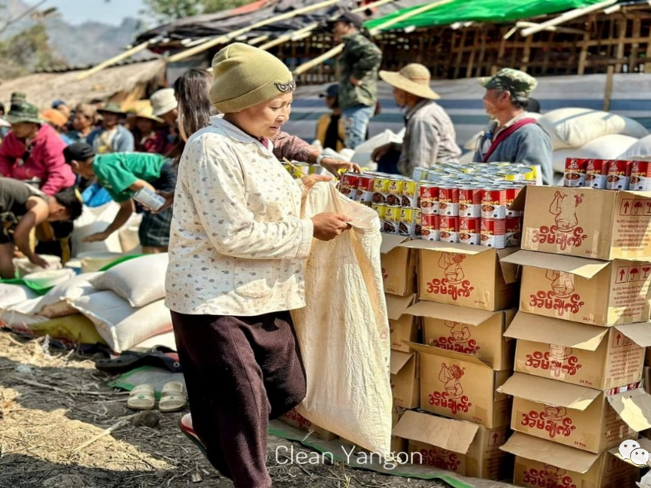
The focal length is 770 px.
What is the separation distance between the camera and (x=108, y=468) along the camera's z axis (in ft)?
10.5

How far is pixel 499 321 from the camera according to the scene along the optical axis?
9.54ft

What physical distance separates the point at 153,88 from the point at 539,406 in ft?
47.1

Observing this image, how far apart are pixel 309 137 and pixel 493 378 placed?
314 inches

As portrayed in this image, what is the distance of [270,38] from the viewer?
11.1m

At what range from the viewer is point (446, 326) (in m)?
3.09

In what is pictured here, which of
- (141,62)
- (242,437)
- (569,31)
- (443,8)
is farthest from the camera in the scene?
(141,62)

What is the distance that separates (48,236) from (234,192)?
481 cm

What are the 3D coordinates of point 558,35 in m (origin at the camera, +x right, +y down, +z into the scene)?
(2.45, -2.20, 8.09)

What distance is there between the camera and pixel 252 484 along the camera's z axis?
2.48m

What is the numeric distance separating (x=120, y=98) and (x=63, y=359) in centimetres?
1169

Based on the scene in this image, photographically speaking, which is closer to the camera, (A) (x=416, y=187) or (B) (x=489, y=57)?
(A) (x=416, y=187)

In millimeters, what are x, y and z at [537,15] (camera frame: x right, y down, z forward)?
(2157, -2322, 7805)

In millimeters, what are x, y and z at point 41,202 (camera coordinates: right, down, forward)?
(-2279, -333, 6275)

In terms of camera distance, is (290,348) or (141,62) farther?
(141,62)

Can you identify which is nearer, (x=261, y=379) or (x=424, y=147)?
(x=261, y=379)

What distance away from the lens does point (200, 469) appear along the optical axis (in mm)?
3236

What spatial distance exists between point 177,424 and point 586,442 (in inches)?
75.0

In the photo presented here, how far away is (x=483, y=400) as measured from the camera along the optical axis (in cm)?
299

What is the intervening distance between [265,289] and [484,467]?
4.02 feet

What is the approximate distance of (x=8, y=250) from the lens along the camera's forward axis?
6331 millimetres

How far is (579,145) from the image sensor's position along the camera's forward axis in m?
6.36

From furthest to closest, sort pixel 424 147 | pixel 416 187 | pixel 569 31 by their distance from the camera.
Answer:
pixel 569 31
pixel 424 147
pixel 416 187
